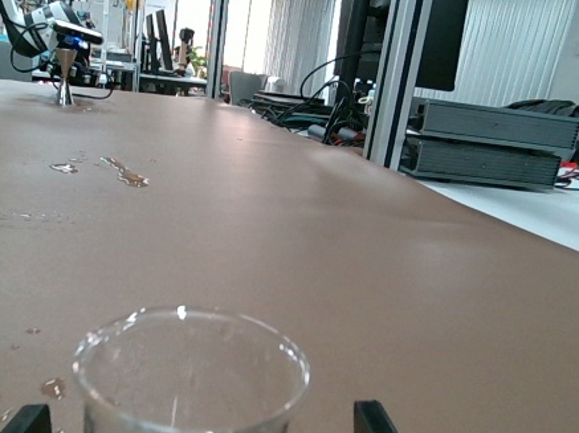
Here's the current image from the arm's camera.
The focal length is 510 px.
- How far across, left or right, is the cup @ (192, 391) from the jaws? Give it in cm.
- 0.7 centimeters left
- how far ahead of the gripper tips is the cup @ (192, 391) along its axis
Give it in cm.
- 3.7 centimeters
